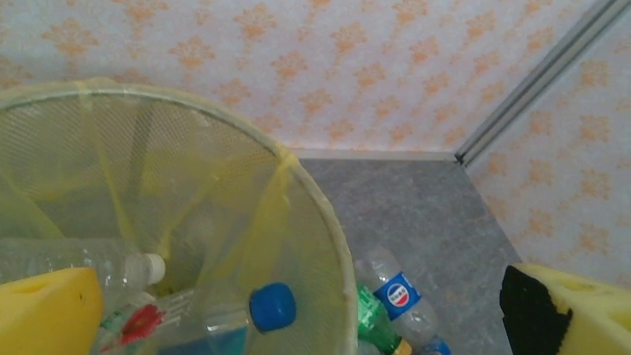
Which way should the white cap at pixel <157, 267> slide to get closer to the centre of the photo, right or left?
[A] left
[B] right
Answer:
B
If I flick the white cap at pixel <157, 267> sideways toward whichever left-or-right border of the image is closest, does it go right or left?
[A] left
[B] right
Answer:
A
